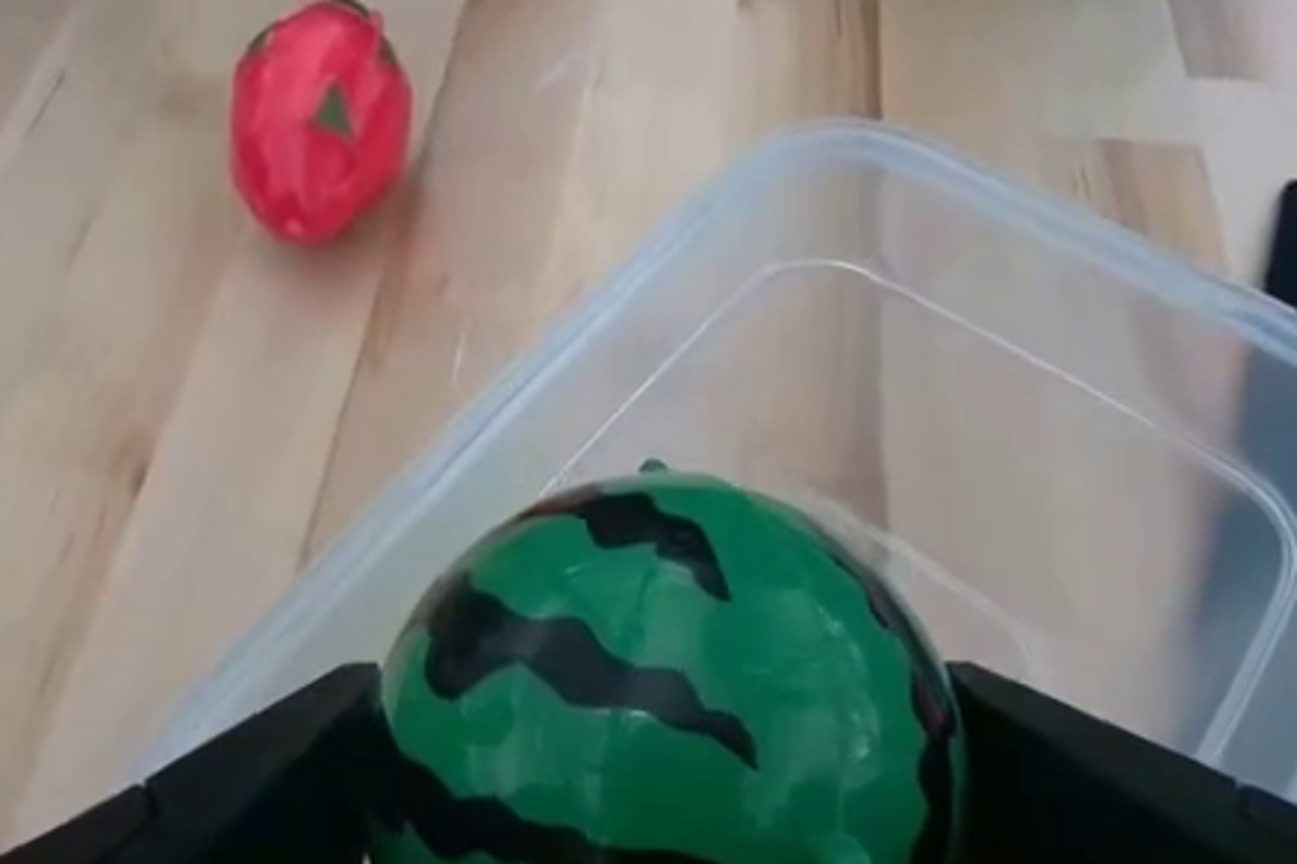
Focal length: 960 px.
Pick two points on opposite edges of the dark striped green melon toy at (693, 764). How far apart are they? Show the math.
Actual size ≈ 5.4 cm
Edges: (390, 751), (962, 776)
Size in pixels = √((962 - 390)² + (776 - 751)²) = 573 px
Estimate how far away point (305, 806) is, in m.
0.082
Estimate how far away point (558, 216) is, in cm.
27.6
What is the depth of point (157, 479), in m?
0.242
